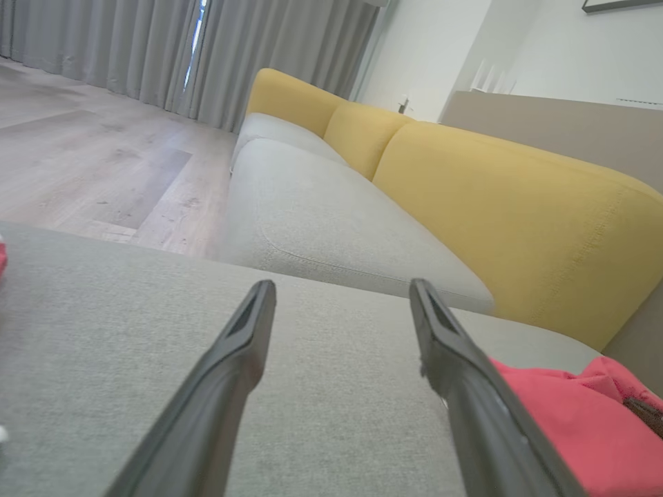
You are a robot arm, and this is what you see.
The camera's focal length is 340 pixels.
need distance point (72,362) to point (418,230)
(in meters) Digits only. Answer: 0.837
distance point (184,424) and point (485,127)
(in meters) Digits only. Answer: 1.694
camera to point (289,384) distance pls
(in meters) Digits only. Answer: 0.228
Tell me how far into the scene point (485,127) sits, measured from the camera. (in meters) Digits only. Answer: 1.489
